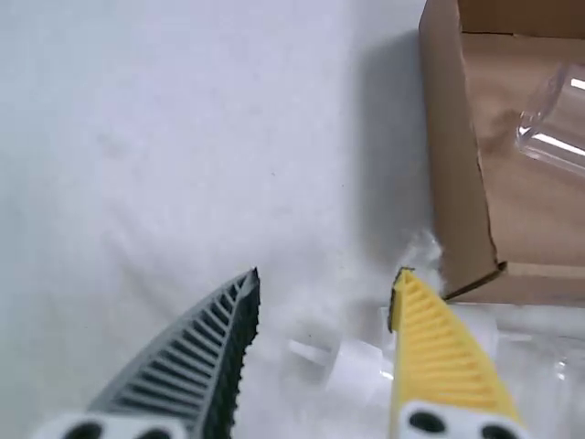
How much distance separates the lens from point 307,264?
0.663ft

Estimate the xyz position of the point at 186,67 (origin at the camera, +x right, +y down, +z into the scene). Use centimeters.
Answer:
(-6.4, -9.3, 24.8)

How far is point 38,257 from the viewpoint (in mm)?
213

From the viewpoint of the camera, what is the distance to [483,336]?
0.18 metres

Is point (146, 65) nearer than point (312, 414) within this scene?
No

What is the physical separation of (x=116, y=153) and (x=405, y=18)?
0.631 feet

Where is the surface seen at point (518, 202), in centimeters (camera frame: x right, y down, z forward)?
(11.2, -1.0, 20.7)

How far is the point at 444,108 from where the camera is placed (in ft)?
0.64

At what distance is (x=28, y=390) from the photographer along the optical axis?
7.37 inches

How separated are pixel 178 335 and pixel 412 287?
0.223 ft

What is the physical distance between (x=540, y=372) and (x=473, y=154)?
0.327 feet

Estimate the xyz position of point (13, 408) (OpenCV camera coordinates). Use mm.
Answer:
(-128, 85, 187)

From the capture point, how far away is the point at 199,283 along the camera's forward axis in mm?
199

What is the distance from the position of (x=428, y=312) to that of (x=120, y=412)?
77mm

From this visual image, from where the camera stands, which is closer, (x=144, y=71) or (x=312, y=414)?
(x=312, y=414)

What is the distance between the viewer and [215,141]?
0.23 metres

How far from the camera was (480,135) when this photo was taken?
21.9 cm

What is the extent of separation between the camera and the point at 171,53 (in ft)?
0.83

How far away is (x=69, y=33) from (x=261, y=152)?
0.16 m

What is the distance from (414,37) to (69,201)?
218 mm
